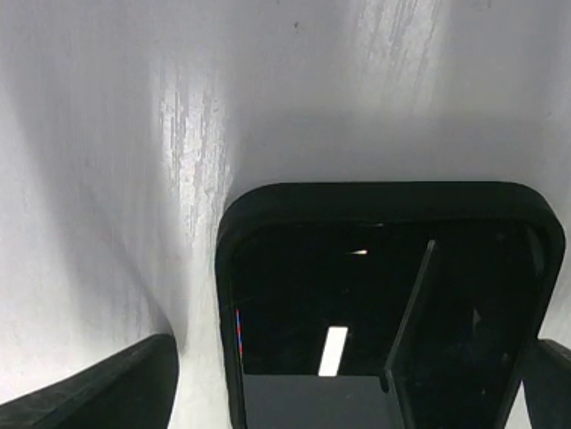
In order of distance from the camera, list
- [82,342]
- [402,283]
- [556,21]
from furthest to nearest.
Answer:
[82,342], [402,283], [556,21]

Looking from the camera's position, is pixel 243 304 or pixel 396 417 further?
pixel 396 417

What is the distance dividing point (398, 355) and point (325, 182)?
0.049 metres

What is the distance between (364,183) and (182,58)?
4.3cm

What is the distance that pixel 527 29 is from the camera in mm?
109

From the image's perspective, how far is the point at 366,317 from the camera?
136 millimetres

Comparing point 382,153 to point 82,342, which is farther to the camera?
point 82,342

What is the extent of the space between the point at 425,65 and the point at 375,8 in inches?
0.56

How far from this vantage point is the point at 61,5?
10.9 centimetres

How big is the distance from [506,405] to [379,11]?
0.109 metres

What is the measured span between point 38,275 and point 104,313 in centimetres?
1.7

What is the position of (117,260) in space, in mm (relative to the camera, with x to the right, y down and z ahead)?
(-37, 11, 137)

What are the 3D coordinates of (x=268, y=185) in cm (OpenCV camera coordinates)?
(-0.3, -0.6, 12.6)

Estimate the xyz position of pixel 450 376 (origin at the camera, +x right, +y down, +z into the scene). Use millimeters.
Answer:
(43, 42, 147)

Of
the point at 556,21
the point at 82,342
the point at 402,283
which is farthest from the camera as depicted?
the point at 82,342

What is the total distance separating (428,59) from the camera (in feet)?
0.369

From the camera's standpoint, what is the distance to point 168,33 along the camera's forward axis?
0.364 ft

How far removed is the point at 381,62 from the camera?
0.370 ft

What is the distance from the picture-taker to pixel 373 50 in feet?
0.366

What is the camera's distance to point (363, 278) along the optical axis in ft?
0.426

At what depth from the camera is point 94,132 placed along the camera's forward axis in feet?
0.397

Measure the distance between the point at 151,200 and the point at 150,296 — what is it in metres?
0.026
